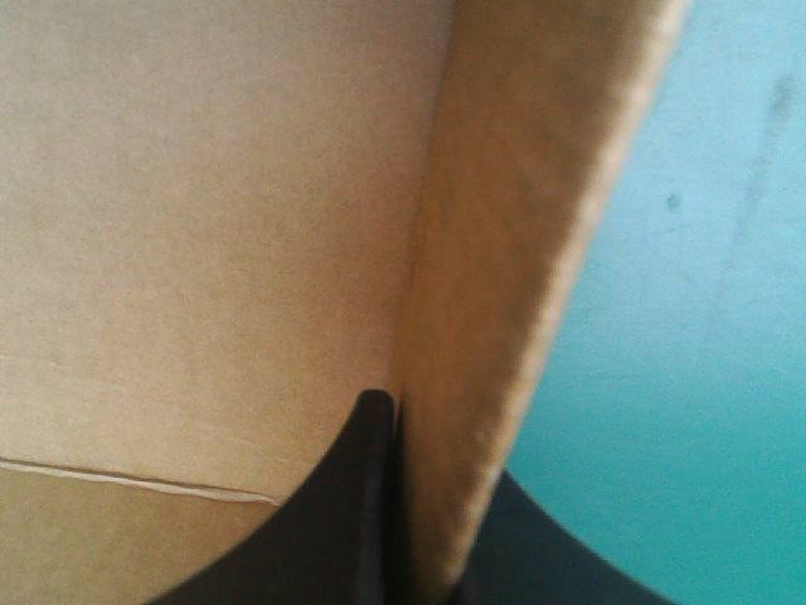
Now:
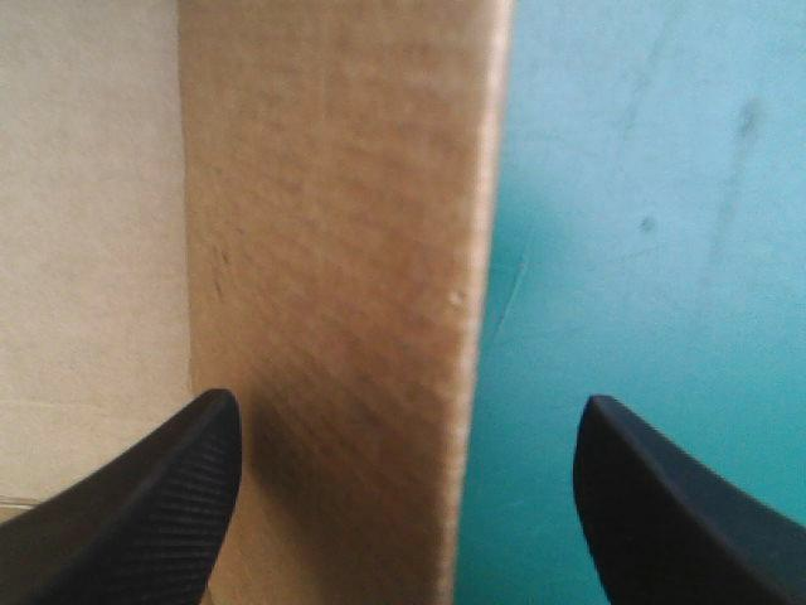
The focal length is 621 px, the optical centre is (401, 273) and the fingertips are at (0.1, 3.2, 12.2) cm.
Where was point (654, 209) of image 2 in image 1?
[680, 186]
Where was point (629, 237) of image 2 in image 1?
[654, 214]
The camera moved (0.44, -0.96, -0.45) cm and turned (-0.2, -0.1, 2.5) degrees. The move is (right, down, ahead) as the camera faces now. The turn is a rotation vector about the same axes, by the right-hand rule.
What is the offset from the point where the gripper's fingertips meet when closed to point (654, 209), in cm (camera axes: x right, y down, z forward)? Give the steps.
In image 1: (680, 186)
Lens distortion: small
Corrected for the turn = (680, 186) rotated by (0.2, 0.1, -2.5) degrees = (677, 172)
Parallax in y = 172 − 209 = -37 px
Pixels from centre = 172 − 273 = -101 px
Depth = (focal length × move down − pixels from centre × move ahead) / parallax = (621 × (-0.96) − (-101) × (-0.45)) / (-37) = (-596.16 − 45.45) / (-37) = -641.61 / (-37) = 17.3 cm
Right of the camera = (x − centre x) × depth / focal length = (654 − 401) × 17.3 / 621 = 7.0 cm
Down from the camera = (y − centre y) × depth / focal length = (209 − 273) × 17.3 / 621 = -1.8 cm
From the fingertips = (right, down, depth) − fingertips = (7.0, -1.8, 17.3) − (0.1, 3.2, 12.2) = (6.9, -5.0, 5.1) cm
Is that point where the fingertips would close? no
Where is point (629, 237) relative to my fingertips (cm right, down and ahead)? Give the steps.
In image 1: (654, 214)
Lens distortion: small
Corrected for the turn = (654, 214) rotated by (0.2, 0.1, -2.5) degrees = (652, 201)
Parallax in y = 201 − 237 = -36 px
Pixels from centre = 201 − 273 = -72 px
Depth = (focal length × move down − pixels from centre × move ahead) / parallax = (621 × (-0.96) − (-72) × (-0.45)) / (-36) = (-596.16 − 32.4) / (-36) = -628.56 / (-36) = 17.5 cm
Right of the camera = (x − centre x) × depth / focal length = (629 − 401) × 17.5 / 621 = 6.4 cm
Down from the camera = (y − centre y) × depth / focal length = (237 − 273) × 17.5 / 621 = -1.0 cm
From the fingertips = (right, down, depth) − fingertips = (6.4, -1.0, 17.5) − (0.1, 3.2, 12.2) = (6.3, -4.2, 5.3) cm
Is that point where the fingertips would close? no
